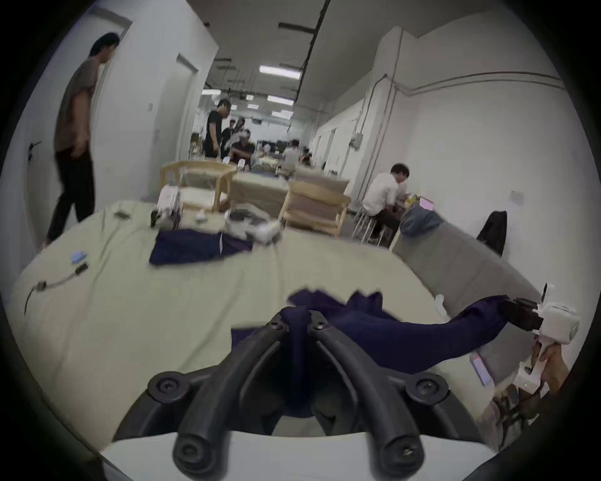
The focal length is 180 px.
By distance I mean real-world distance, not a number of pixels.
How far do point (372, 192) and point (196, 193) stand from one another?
1913mm

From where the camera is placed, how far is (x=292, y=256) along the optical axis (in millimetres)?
773

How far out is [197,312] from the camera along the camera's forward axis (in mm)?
384

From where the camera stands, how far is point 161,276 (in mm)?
439

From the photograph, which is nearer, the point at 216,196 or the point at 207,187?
the point at 216,196

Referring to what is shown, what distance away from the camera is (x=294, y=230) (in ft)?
3.411

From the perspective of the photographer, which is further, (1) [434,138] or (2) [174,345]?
(1) [434,138]

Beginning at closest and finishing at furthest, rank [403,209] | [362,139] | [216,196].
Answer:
[216,196] → [403,209] → [362,139]

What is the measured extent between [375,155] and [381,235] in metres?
1.949

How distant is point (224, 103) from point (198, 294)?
9.896 feet

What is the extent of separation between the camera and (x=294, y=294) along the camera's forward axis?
1.811ft

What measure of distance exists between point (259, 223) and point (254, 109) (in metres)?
7.821

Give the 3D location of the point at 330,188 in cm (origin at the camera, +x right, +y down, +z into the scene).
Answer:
(21.7, -39.0, 125.8)

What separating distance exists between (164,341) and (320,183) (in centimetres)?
125.2

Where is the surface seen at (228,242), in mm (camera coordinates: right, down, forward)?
(-283, 5, 667)

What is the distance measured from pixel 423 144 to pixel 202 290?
11.555ft

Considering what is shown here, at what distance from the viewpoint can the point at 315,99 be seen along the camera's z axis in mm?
6241

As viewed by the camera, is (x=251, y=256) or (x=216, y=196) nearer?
(x=251, y=256)

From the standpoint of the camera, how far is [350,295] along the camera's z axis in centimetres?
62.6

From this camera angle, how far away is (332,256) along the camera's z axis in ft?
2.857

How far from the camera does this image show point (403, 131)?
2.817 metres

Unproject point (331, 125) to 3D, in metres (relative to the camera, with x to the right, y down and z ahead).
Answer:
(1.215, -4.629, 6.074)

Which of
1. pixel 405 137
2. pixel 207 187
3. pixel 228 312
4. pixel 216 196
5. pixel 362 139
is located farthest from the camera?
pixel 362 139
